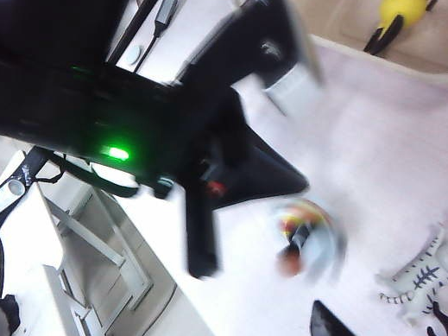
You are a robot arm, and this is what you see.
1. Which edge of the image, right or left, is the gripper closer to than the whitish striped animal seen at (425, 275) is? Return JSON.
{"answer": "left"}
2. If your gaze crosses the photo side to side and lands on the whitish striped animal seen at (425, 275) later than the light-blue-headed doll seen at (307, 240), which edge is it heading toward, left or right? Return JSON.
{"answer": "right"}
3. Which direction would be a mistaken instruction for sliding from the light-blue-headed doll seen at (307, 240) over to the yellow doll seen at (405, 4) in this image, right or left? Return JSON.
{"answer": "left"}
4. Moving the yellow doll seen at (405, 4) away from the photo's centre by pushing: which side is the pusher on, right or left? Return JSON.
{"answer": "left"}
